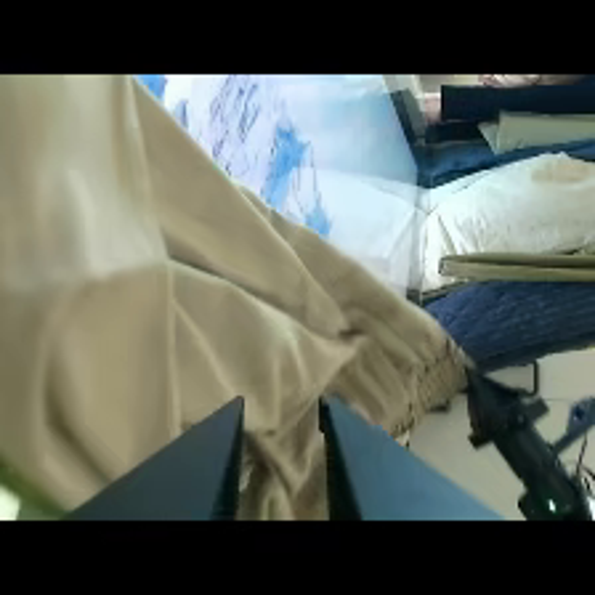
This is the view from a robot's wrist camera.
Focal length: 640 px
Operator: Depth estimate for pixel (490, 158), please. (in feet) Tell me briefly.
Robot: About 4.2 feet from the camera.
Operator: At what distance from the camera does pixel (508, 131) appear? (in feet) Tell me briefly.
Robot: Looks like 4.1 feet.
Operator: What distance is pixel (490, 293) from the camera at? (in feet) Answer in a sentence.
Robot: I'd say 3.8 feet.
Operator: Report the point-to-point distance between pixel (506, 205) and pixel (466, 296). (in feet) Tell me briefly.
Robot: Somewhere around 0.6 feet.
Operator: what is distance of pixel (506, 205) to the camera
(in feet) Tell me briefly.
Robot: Roughly 4.0 feet.
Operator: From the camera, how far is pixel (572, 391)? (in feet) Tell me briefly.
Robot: Somewhere near 8.0 feet.
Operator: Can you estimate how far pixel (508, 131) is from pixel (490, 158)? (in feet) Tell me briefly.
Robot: 0.2 feet
